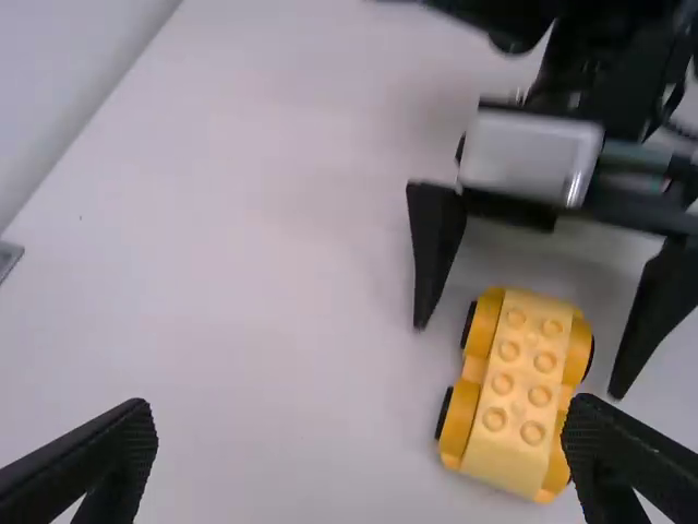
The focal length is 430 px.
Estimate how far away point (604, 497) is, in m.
0.081
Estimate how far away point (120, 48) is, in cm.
40.4
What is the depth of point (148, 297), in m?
0.279
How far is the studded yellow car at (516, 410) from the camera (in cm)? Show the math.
Actual size ≈ 8.9 cm
Edge pixels: (496, 487), (547, 297)
Size in pixels = √((547 - 496)² + (487 - 297)²) = 197 px
Depth = focal length × actual size / size in pixels = 430 × 8.9 / 197 = 19.4 cm
